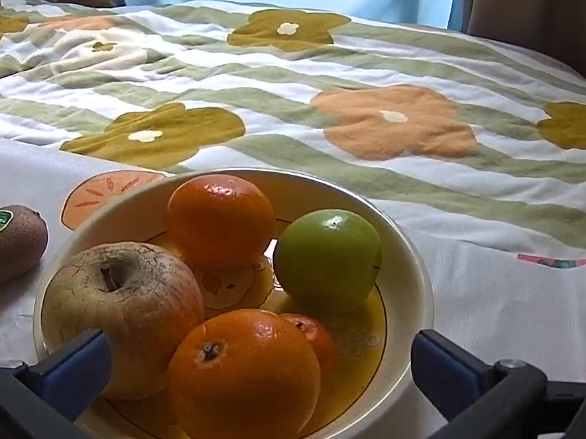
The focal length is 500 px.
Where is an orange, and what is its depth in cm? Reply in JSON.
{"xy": [243, 380], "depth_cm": 16.0}
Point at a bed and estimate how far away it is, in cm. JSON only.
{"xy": [383, 90], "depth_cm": 88.2}
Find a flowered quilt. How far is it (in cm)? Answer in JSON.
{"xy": [390, 129], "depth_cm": 77.4}
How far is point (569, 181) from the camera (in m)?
0.634
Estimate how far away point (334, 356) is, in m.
0.233
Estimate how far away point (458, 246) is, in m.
0.306
